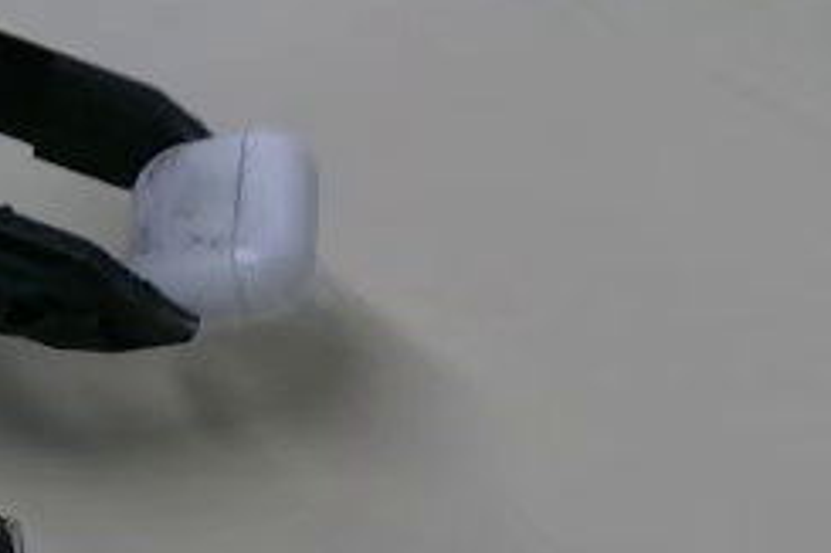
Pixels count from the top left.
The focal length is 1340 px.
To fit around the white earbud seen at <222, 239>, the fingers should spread 4.1 cm.
